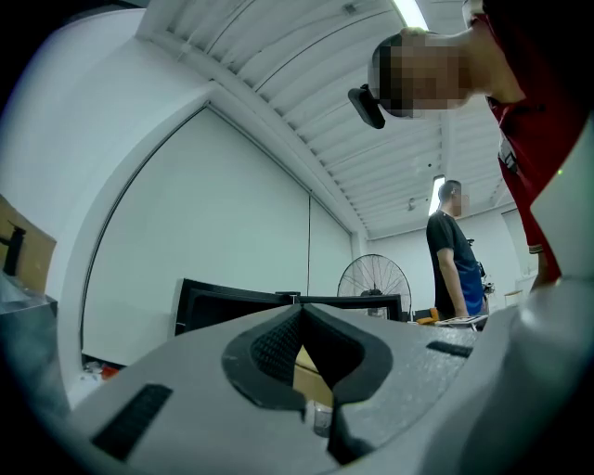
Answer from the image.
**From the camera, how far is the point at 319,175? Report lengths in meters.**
about 2.193 m

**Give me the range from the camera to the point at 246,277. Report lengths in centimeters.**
about 108.3 cm

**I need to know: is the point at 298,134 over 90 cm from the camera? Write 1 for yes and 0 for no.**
1

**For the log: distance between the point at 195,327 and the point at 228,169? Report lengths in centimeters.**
about 130.0 cm

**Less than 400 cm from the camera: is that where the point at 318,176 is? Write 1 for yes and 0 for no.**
1

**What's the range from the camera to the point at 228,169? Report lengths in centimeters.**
about 116.6 cm

